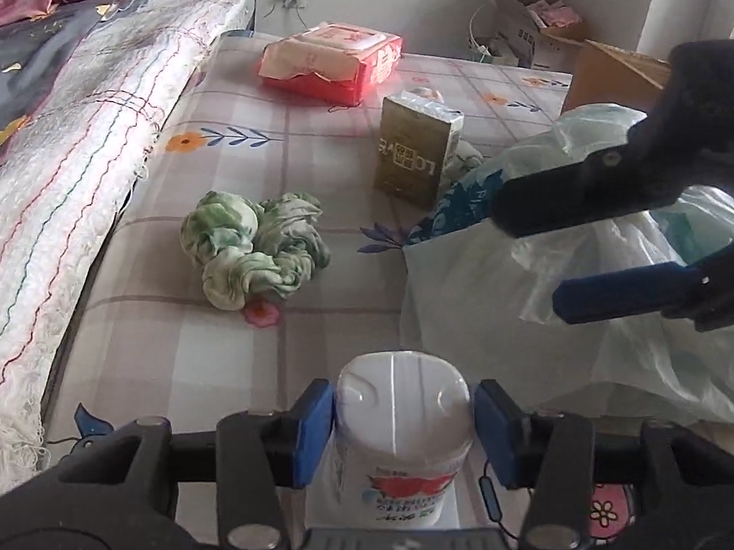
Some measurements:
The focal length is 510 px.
Does the olive tissue pack seen at x=416, y=148 measure wider than 10 centimetres across?
[a] No
[b] Yes
[a] No
Quick one: depth of the checked floral mat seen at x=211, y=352?
[a] 23.4 centimetres
[b] 12.8 centimetres
[a] 23.4 centimetres
Distance between the checked floral mat and the red wipes pack seen at x=331, y=60 please
[a] 35.2 centimetres
[b] 74.2 centimetres
[a] 35.2 centimetres
Along the viewing direction, how far away is the cardboard box?
[a] 21.3 centimetres
[b] 11.2 centimetres
[c] 40.7 centimetres
[c] 40.7 centimetres
Which is farther out, the olive tissue pack seen at x=416, y=148 or the red wipes pack seen at x=331, y=60?
[a] the red wipes pack
[b] the olive tissue pack
[a] the red wipes pack
